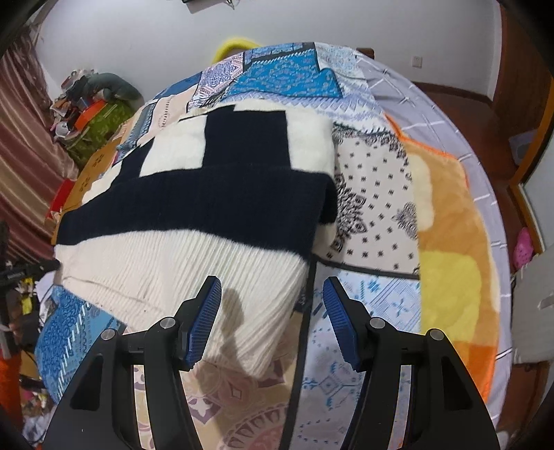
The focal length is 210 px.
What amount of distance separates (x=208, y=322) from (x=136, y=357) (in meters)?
0.04

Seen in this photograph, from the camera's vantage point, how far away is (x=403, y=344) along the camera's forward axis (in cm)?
6.2

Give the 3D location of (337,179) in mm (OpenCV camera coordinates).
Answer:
(81, -62, 247)

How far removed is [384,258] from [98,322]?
28.2 centimetres

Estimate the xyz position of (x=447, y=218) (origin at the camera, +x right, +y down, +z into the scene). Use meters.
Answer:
(0.218, -0.014, 0.196)

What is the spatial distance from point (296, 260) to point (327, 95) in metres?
0.36

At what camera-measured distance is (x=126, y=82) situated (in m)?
1.06

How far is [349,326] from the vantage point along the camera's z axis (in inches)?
2.92

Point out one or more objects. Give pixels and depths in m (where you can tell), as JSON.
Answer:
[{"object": "orange-yellow plush blanket", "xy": [450, 225], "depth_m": 0.192}, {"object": "curtain", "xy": [34, 138]}, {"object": "grey sheet", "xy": [433, 114], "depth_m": 0.283}]

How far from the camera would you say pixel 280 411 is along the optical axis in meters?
0.10

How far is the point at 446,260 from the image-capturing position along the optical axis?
0.18 metres

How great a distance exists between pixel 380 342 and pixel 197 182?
16.8cm

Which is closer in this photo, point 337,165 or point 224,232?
point 224,232

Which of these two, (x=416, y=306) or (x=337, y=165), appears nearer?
(x=416, y=306)

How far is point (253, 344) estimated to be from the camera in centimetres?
11.3

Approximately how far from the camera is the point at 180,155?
22.7 centimetres

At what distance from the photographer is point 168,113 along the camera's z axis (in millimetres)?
554

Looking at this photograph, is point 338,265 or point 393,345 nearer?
point 393,345
